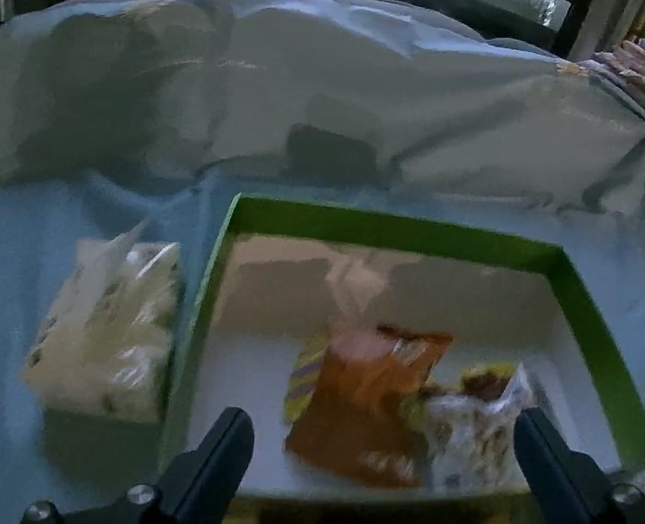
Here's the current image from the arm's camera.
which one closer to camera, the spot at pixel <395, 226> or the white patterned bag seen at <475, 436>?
the white patterned bag seen at <475, 436>
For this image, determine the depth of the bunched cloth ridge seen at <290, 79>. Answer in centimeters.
43.5 cm
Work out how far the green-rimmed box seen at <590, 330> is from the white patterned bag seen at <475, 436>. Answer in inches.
5.4 in
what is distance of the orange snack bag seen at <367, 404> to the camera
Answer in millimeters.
185 mm
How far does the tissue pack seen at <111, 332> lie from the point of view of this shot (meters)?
0.202 m
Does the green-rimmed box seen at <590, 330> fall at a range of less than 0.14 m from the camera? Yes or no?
no
